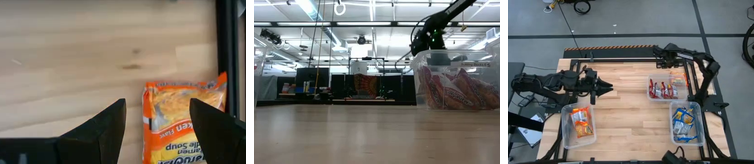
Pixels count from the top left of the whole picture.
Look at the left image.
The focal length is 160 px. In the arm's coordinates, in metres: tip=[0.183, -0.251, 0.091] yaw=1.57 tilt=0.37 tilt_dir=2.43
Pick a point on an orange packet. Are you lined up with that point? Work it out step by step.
Orange packet: at (184, 119)
Going straight down, the gripper lands at: (133, 84)
Offset right in the image ≈ 0.057 m
Offset up in the image ≈ -0.041 m
Image right, in the arm's axes = (cos(yaw), sin(yaw)) = (cos(1.57), sin(1.57)) = (0.001, 1.000)
Image up, in the arm's axes = (-sin(yaw), cos(yaw)) = (-1.000, 0.001)
Move = offset right · image right + offset up · image up = 0.057 · (0.001, 1.000) + (-0.041) · (-1.000, 0.001) = (0.041, 0.057) m
Target = tip + move = (0.183, -0.251) + (0.041, 0.057) = (0.224, -0.194) m
Length of the move = √(0.041² + 0.057²) = 0.070 m
Lined up (within 0.02 m)? 0.070 ≥ 0.02, so no
